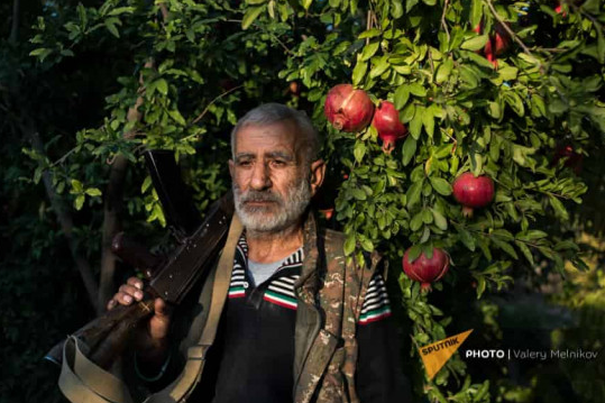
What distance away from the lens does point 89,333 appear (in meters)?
2.33

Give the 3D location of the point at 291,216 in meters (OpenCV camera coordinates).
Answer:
(-0.04, 0.06, 2.66)

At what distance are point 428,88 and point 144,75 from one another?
1653 millimetres

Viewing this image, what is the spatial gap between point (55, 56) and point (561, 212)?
8.62 feet

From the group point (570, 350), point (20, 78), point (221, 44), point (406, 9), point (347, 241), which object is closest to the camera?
point (406, 9)

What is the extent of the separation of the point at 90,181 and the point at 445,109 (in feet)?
6.92

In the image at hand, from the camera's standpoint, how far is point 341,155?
304 centimetres

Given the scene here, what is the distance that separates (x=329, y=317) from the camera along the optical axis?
247 cm

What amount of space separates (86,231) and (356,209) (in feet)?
6.70

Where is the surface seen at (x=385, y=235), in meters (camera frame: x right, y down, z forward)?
(0.29, 0.12, 2.46)

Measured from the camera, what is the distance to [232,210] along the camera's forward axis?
113 inches

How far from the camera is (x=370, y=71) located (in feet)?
7.36

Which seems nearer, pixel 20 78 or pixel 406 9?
pixel 406 9

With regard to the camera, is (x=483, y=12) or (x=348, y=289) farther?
(x=348, y=289)

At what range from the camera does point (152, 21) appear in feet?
11.2

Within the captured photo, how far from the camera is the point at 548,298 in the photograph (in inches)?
268

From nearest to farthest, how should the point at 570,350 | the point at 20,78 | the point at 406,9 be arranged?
the point at 406,9, the point at 20,78, the point at 570,350

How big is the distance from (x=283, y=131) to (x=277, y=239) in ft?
1.39

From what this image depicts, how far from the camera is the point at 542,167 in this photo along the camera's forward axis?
262 centimetres

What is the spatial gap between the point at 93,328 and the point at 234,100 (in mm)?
1552

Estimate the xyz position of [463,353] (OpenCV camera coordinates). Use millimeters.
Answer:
(1017, 960, 4453)

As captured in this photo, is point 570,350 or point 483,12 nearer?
point 483,12

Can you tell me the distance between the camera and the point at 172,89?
3.35 metres
